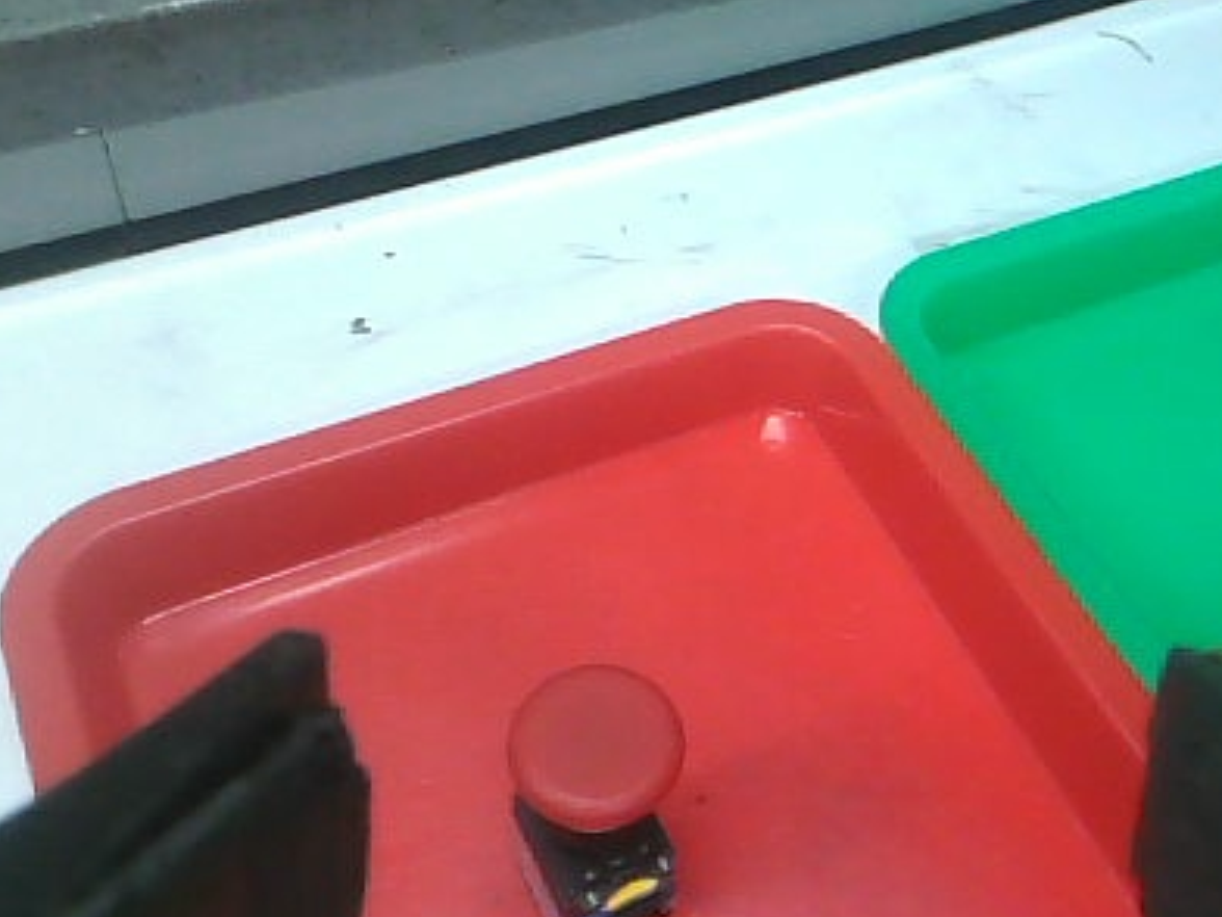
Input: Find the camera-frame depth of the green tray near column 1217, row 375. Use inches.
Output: 20.7in, roughly.
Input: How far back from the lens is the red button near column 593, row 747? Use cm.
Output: Approximately 32.7cm.
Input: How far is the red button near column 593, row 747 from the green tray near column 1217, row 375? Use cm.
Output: About 28.8cm, straight-line.
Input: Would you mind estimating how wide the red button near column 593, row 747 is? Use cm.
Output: 3.6cm wide.
